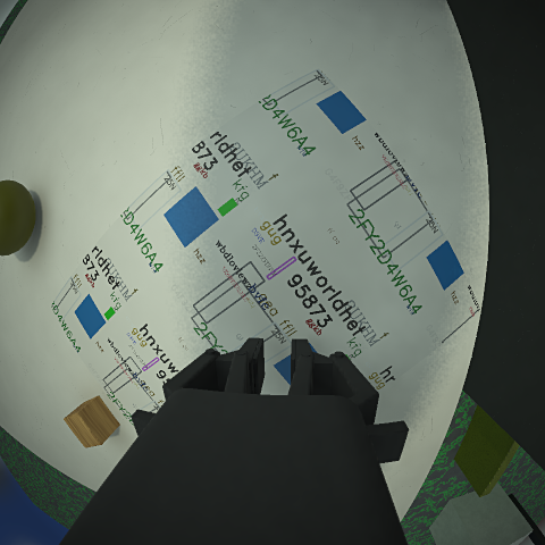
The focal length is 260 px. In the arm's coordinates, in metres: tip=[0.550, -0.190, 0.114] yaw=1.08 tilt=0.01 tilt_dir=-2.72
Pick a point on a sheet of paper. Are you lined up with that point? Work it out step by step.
Sheet of paper: at (268, 256)
Going straight down, the gripper lands at: (280, 344)
Error right in the image: about -0.006 m
Error up in the image: about 0.057 m
Image right, in the arm's axes = (cos(yaw), sin(yaw)) = (cos(1.08), sin(1.08)) = (0.471, 0.882)
Image up, in the arm's axes = (-sin(yaw), cos(yaw)) = (-0.882, 0.471)
Move = error right * image right + error up * image up = -0.006 * (0.471, 0.882) + 0.057 * (-0.882, 0.471) = (-0.053, 0.022) m
Target = tip + move = (0.550, -0.190) + (-0.053, 0.022) = (0.497, -0.168) m
Distance to move = sqrt((-0.053)^2 + 0.022^2) = 0.057 m
Lined up (within 0.02 m)? 0.057 >= 0.02, so no
